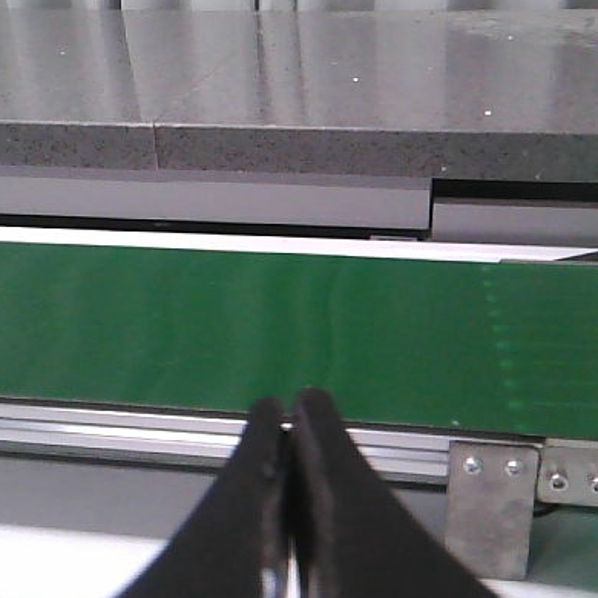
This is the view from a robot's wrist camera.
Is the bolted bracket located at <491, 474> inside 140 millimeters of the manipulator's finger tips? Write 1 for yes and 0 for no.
0
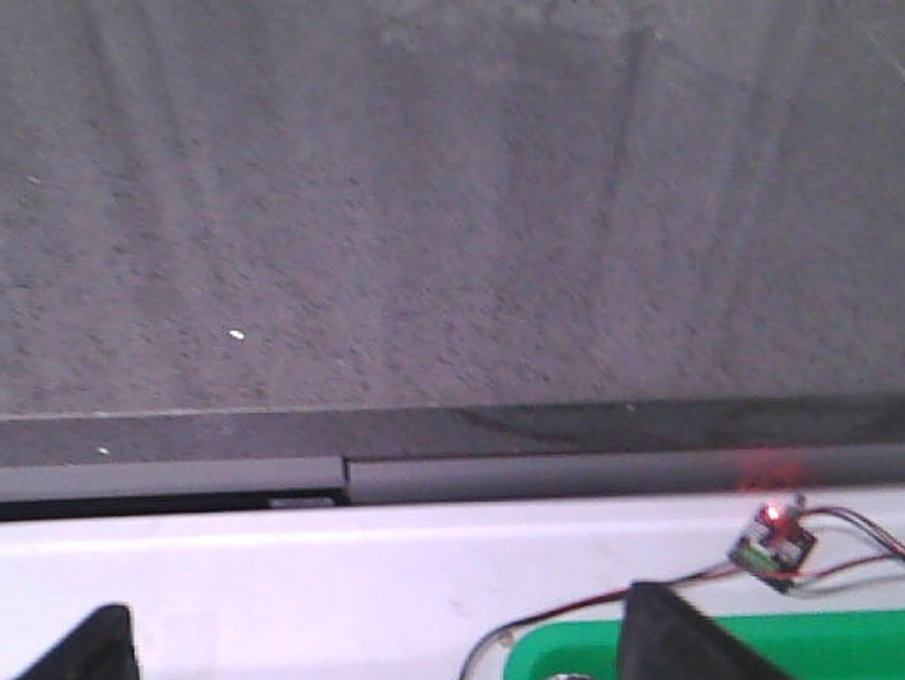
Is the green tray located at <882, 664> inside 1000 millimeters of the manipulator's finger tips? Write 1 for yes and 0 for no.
1
